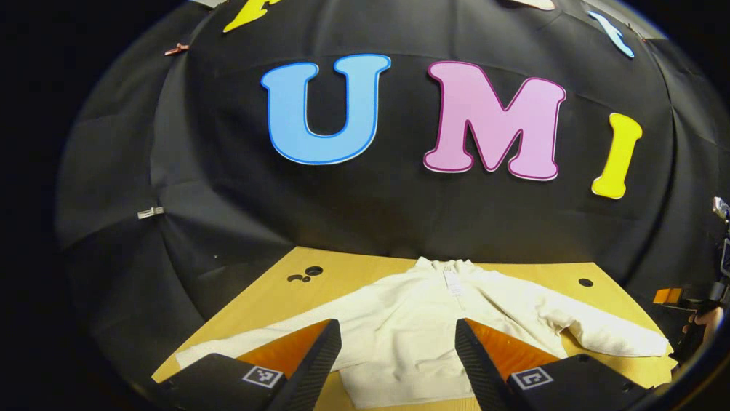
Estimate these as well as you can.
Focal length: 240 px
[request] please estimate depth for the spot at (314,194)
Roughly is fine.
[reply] 26 inches
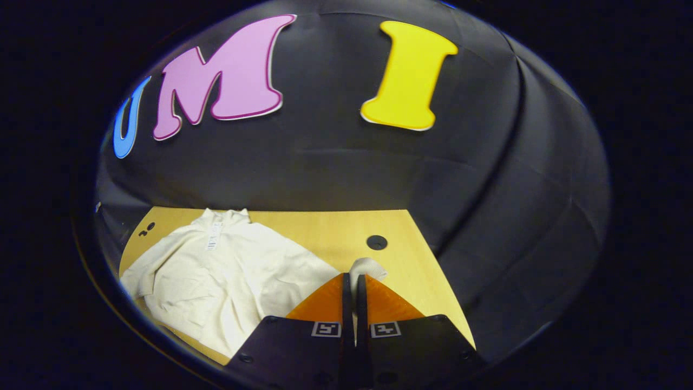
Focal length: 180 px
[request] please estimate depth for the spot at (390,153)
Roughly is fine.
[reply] 16 inches
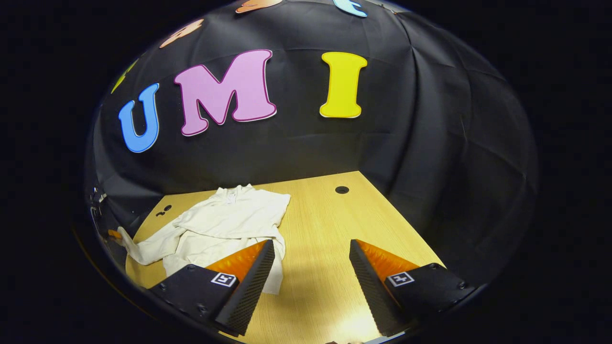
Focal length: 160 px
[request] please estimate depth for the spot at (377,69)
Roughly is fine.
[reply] 18 inches
